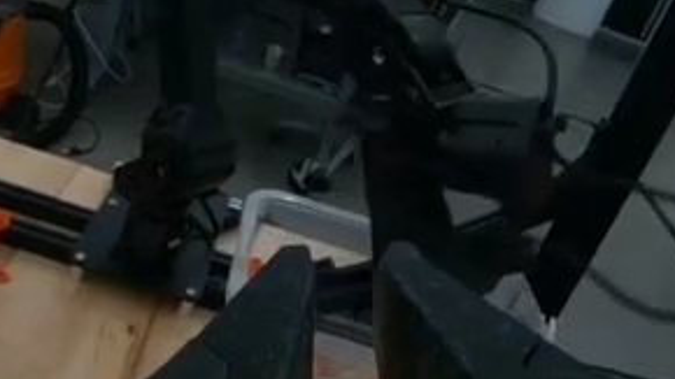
(1) Does the spot at column 327, row 284 lie beyond 870 mm of the camera? Reply YES or NO.
Solution: NO.
(2) Of the spot at column 138, row 256 and the spot at column 12, row 31, which sits deeper in the scene? Reply in plain English.
Solution: The spot at column 12, row 31 lies farther out.
(3) Is the spot at column 80, row 261 farther from the camera than the spot at column 94, row 77? Reply YES or NO.
Solution: NO.
